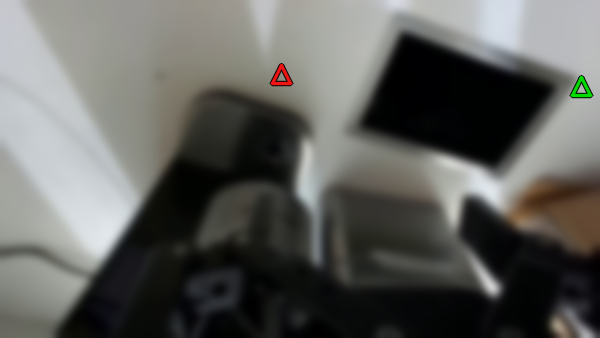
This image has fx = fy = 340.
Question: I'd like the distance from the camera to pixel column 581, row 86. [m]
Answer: About 0.490 meters.

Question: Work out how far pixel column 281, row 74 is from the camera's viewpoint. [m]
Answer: About 0.488 meters.

